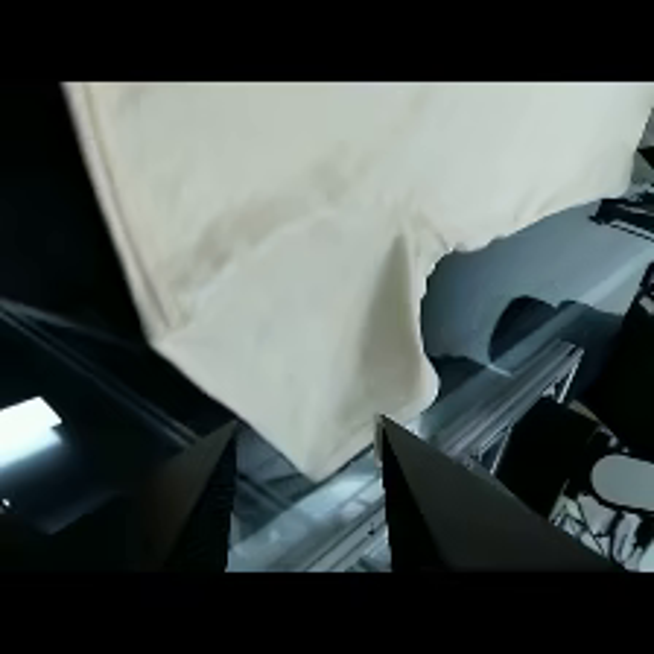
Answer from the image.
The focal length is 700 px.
(1) At what distance from the camera does the spot at 599,296 appear?
Solution: 929 millimetres
(2) Which is nearer to the camera, would you say: the spot at 30,360 or the spot at 424,150?
Solution: the spot at 30,360
(3) depth from camera for the spot at 445,124
Solution: 369 millimetres
(4) So how far away from us is the spot at 529,302 in this picture?
Solution: 683 millimetres
(5) need distance the spot at 445,124 to the spot at 30,360
Solution: 244 millimetres
